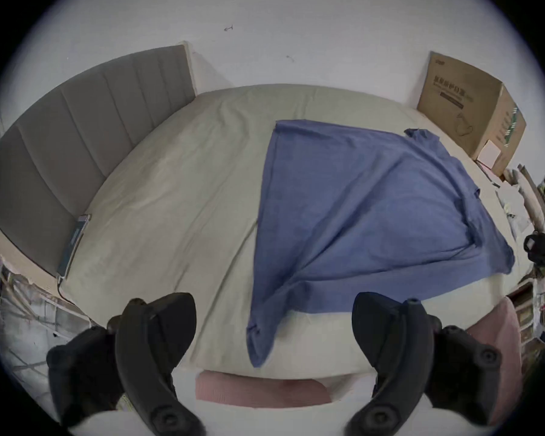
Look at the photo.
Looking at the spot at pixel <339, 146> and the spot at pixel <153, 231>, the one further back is the spot at pixel <339, 146>.
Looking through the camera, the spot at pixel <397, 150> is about 0.347 m away.
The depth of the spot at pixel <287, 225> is 0.227 m.
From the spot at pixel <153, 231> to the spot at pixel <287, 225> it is 0.207 m.
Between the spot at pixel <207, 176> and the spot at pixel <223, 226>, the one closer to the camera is the spot at pixel <223, 226>.
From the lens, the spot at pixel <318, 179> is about 0.279 m away.
